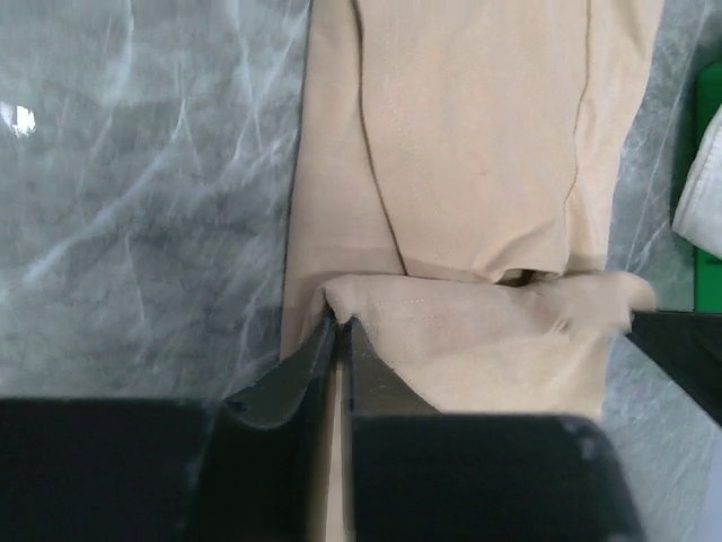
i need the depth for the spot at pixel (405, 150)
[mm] 182 mm
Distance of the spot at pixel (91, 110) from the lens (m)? 0.123 m
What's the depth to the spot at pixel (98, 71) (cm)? 12.2 cm
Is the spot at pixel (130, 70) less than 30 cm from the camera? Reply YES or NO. YES
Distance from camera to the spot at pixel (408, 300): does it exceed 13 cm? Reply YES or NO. YES
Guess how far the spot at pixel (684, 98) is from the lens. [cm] 36.0 cm
